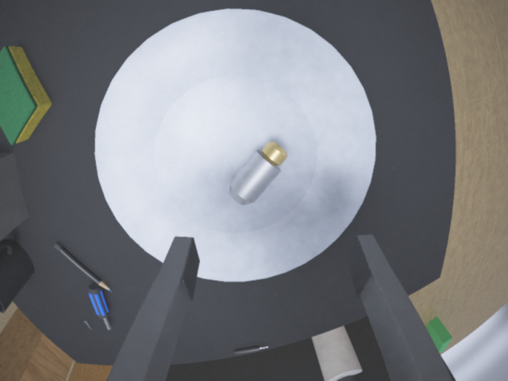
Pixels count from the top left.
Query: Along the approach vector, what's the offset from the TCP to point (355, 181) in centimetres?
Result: 9.3 centimetres.
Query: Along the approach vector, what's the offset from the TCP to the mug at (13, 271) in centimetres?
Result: 0.9 centimetres.
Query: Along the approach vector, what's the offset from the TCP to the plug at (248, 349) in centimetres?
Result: 2.8 centimetres.
